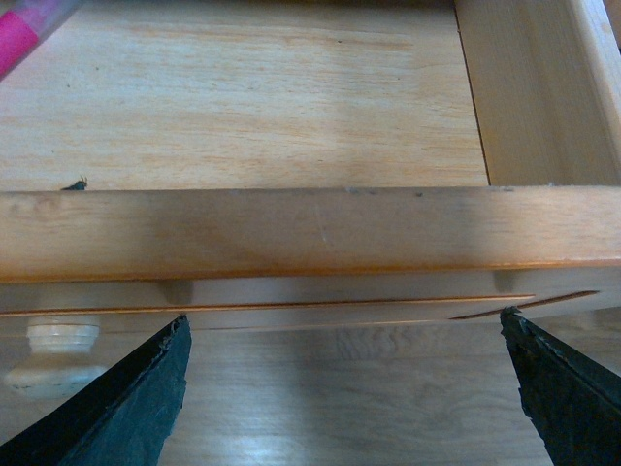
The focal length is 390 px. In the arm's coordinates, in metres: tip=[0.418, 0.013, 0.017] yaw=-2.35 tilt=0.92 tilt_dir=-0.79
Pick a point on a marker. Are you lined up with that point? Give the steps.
Marker: at (24, 33)
Spot straight below the gripper: (341, 324)
Gap right in the image ≈ -0.157 m
Gap up in the image ≈ 0.154 m
Image right, in the arm's axes = (cos(yaw), sin(yaw)) = (cos(-2.35), sin(-2.35)) = (-0.703, -0.711)
Image up, in the arm's axes = (-sin(yaw), cos(yaw)) = (0.711, -0.703)
Move = gap right × image right + gap up × image up = -0.157 × (-0.703, -0.711) + 0.154 × (0.711, -0.703) = (0.220, 0.003) m
Target = tip + move = (0.418, 0.013) + (0.220, 0.003) = (0.638, 0.016) m
Length of the move = √(0.220² + 0.003²) = 0.220 m
Lined up (within 0.02 m)? 0.220 ≥ 0.02, so no
